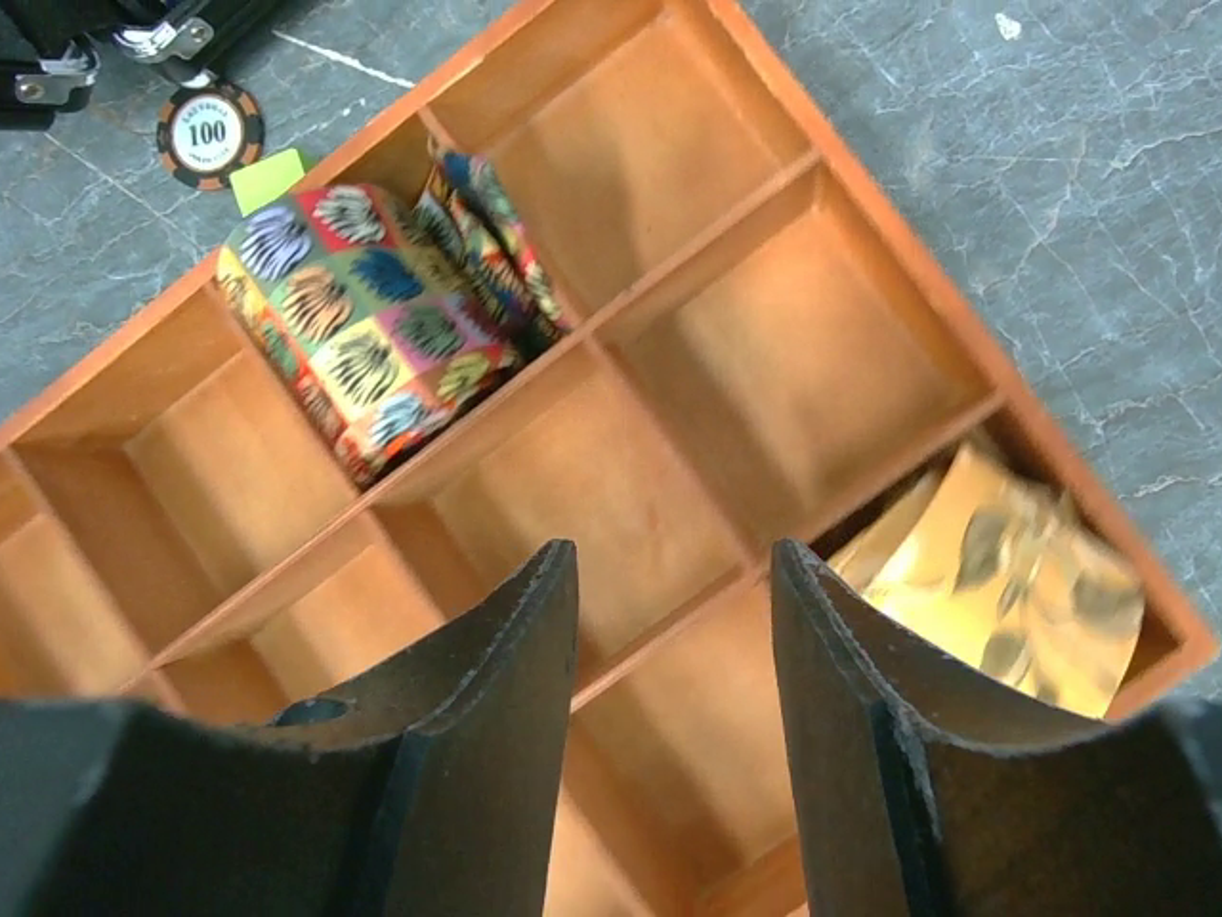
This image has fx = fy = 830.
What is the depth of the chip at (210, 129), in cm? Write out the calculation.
Physical size ≈ 3.6 cm
Opposite edges: (210, 86), (210, 190)
Apparent size = 190 - 86 = 104 px
Depth = focal length × physical size / apparent size = 830 × 3.6 / 104 = 28.7 cm
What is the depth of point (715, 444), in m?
0.27
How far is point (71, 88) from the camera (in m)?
0.25
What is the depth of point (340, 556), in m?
0.28
